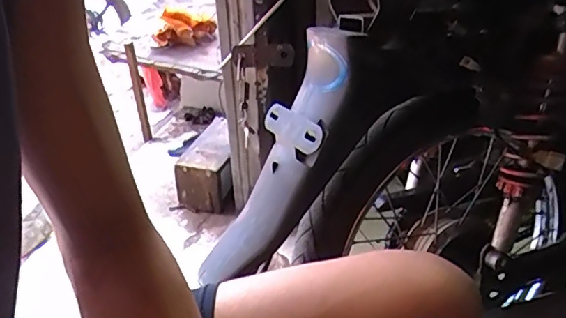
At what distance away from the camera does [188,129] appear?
86.67 inches

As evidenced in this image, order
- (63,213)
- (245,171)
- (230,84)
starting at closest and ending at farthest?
1. (63,213)
2. (230,84)
3. (245,171)

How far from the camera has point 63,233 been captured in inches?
14.20

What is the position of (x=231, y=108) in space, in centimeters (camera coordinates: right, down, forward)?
(-13.5, -13.1, 136.3)

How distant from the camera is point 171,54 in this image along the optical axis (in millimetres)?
2176

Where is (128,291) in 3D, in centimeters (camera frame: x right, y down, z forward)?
(-10.5, 9.0, 35.6)

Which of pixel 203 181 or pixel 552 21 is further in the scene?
pixel 203 181

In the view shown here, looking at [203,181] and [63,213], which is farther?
[203,181]

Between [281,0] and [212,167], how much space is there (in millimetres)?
578

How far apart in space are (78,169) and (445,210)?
0.661 meters

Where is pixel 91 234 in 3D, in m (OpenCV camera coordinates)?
(-0.127, 0.050, 0.348)

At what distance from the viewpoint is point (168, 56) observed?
2173 mm

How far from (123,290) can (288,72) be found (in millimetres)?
1083

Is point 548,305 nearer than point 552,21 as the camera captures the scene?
No

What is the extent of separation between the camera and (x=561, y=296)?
2.799 ft

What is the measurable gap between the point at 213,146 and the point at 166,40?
30.27 inches

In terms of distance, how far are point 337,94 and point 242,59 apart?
0.544 m

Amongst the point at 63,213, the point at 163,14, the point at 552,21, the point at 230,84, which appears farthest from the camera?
the point at 163,14

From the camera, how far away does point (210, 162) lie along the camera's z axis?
158.5cm

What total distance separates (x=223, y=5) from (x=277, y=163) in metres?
0.696

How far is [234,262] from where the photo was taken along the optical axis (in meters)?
0.671

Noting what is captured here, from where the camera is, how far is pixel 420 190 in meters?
0.883

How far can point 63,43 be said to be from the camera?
0.978 ft
